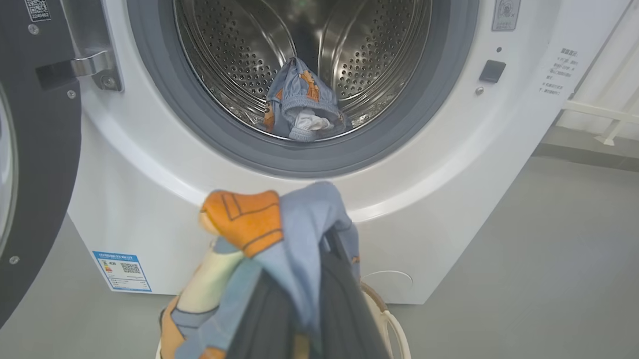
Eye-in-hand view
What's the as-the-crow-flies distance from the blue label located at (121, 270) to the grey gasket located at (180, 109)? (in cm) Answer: around 29.8 centimeters
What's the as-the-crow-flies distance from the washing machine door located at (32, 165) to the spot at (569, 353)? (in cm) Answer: around 83.3 centimeters
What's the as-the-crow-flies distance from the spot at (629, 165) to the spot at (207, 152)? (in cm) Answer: around 182.0 centimeters
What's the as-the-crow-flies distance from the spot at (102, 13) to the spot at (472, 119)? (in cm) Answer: around 38.7 centimeters
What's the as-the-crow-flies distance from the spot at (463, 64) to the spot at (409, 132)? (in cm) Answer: around 8.9 centimeters
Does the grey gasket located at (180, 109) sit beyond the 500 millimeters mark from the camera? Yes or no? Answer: no
